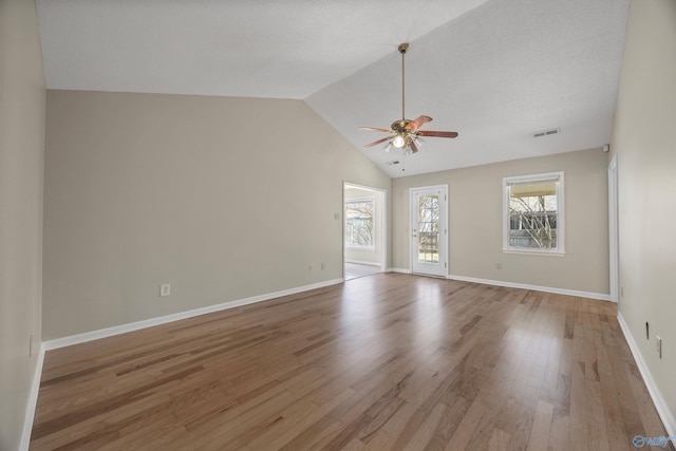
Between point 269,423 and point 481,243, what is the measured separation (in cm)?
515

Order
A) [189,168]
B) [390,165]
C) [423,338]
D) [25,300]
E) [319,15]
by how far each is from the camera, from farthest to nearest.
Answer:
[390,165] → [189,168] → [423,338] → [319,15] → [25,300]

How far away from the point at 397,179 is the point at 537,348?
4.88 meters

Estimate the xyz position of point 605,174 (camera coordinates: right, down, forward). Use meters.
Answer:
(4.22, -0.80, 4.27)

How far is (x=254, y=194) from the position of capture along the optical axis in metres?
4.02

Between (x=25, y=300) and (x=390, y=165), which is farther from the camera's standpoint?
(x=390, y=165)

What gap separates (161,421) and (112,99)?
309 centimetres

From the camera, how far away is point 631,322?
8.53ft

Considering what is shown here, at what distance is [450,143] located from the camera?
4895 millimetres

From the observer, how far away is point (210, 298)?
3584 mm

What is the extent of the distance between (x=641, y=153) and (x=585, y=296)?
3.26 m

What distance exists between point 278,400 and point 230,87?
3398 millimetres

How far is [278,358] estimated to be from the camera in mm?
2359

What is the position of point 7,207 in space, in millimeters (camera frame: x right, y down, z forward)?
(-1475, -80, 1211)

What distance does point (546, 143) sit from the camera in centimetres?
445

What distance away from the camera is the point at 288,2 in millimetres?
2035

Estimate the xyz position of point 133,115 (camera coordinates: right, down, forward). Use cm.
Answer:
(-226, -121, 299)

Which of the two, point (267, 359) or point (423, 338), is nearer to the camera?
point (267, 359)

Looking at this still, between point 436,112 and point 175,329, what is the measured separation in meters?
4.49

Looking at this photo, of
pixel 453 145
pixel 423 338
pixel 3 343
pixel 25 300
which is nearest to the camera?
pixel 3 343

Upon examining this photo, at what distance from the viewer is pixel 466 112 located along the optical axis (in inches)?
158

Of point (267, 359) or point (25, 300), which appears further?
point (267, 359)

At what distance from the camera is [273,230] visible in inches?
168
